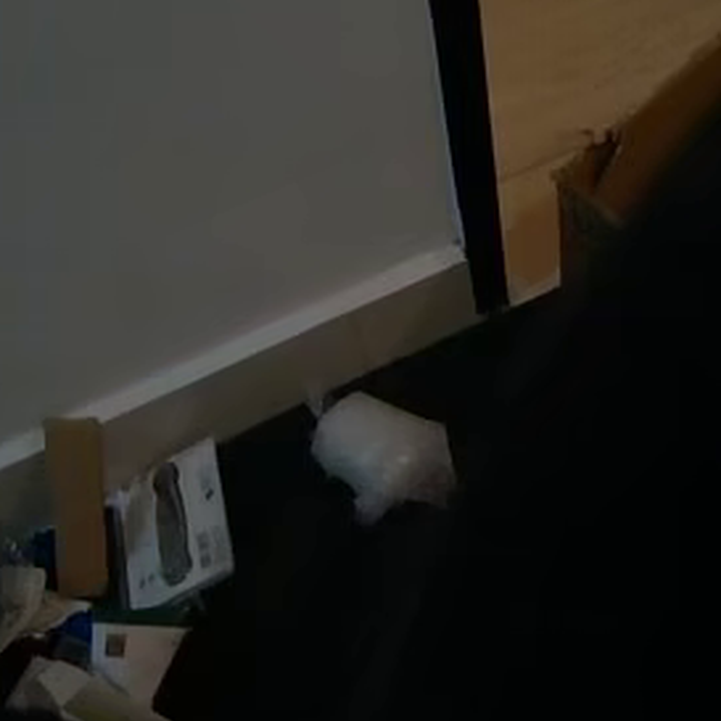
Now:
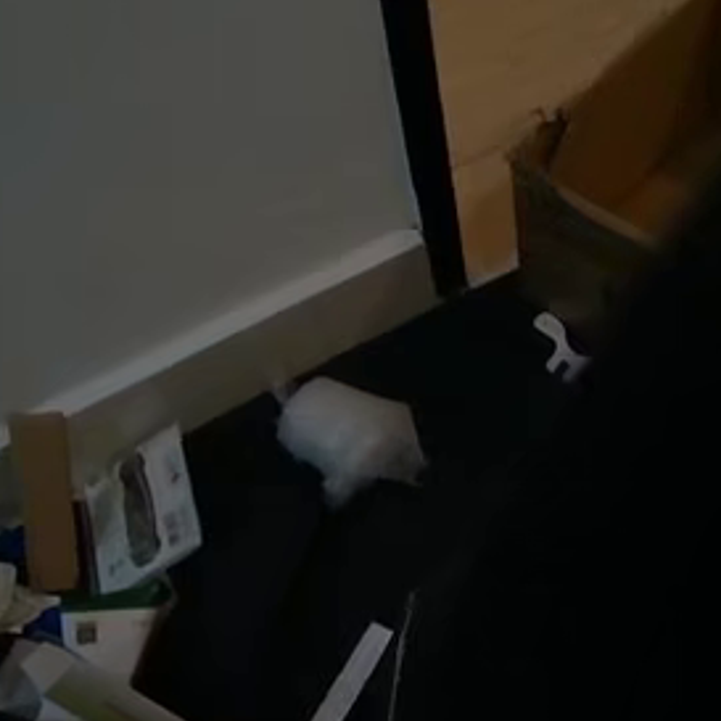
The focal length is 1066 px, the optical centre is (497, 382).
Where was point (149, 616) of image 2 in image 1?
[177, 636]
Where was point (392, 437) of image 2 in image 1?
[426, 457]
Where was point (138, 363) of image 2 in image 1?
[174, 372]
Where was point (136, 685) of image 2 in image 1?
[156, 706]
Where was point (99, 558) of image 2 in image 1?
[129, 569]
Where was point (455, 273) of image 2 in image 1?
[496, 291]
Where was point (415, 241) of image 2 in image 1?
[458, 258]
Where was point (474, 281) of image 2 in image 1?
[515, 299]
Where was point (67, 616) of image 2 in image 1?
[97, 626]
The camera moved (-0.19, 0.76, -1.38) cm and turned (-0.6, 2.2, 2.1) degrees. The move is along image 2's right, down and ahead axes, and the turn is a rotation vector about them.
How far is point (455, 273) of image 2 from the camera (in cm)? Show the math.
In image 1: (496, 291)
Lens distortion: small
With the camera's turn undone = (496, 291) rotated by (0.6, -2.2, -2.1) degrees = (451, 281)
Disparity in y = 281 - 273 = 8 px, too small to triangulate
Estimated depth: about 91.5 cm
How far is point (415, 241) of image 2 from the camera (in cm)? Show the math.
In image 1: (458, 258)
Lens distortion: small
With the camera's turn undone = (458, 258) rotated by (0.6, -2.2, -2.1) degrees = (412, 249)
Disparity in y = 249 - 241 = 8 px, too small to triangulate
Estimated depth: about 86.2 cm
